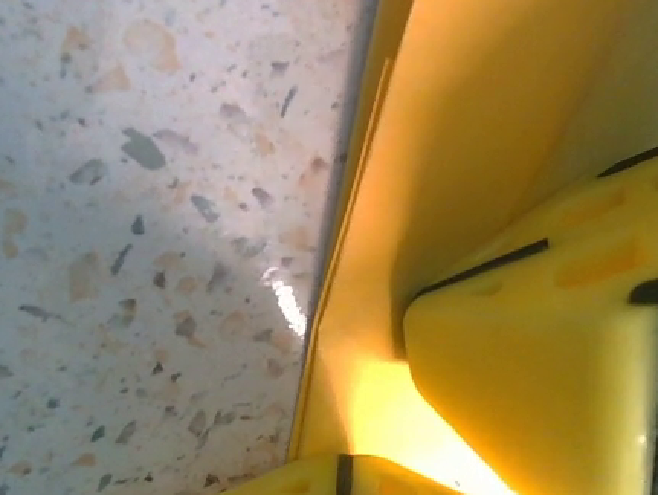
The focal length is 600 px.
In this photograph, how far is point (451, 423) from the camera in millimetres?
82

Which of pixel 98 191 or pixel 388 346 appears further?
pixel 388 346

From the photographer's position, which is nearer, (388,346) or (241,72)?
(241,72)

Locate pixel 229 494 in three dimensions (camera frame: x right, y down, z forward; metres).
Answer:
(-0.013, 0.032, 0.076)

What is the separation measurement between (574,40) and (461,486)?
0.263 feet

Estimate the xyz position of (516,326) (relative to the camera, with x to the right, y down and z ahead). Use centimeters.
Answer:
(2.1, 0.9, 6.5)

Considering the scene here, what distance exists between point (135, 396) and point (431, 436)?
0.053 m

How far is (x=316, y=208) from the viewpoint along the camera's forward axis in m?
0.076

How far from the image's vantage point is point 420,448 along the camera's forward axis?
101 mm

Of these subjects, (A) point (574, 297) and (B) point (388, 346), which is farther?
(B) point (388, 346)

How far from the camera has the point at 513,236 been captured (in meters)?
0.089

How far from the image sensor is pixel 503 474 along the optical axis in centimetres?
7.5

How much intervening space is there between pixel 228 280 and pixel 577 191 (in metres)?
0.057

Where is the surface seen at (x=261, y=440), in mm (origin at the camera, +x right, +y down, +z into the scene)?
(-10, 27, 83)

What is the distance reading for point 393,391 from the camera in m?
0.092

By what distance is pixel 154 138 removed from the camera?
63mm

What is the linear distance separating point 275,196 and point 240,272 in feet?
0.034

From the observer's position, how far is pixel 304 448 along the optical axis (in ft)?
0.284

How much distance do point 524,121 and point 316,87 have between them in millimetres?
35

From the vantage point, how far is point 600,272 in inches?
2.66
